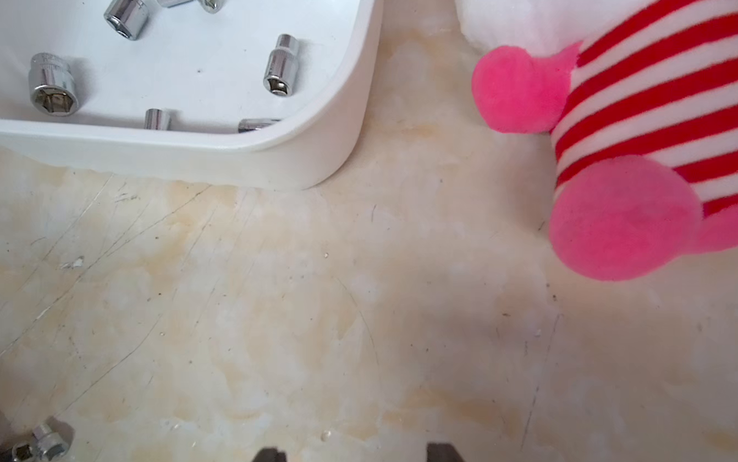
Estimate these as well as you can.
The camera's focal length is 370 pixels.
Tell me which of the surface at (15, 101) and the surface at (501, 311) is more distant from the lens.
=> surface at (15, 101)
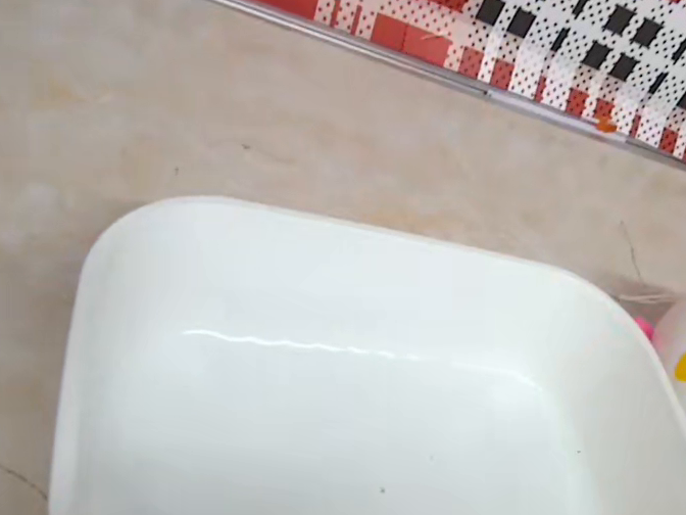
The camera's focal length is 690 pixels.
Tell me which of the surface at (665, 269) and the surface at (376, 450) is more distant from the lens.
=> surface at (665, 269)
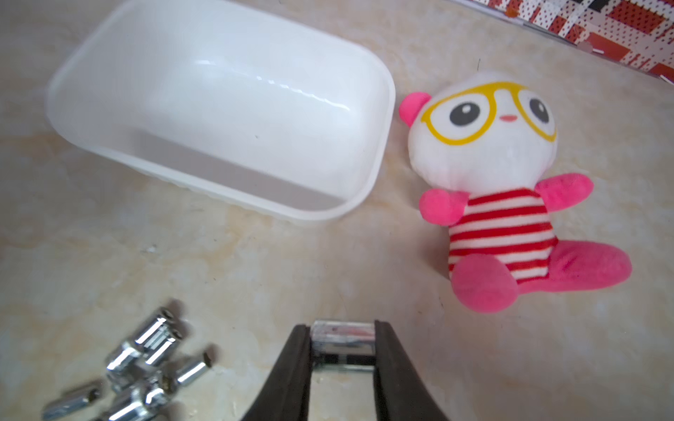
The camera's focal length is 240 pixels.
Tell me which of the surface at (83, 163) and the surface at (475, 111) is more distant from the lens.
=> surface at (83, 163)
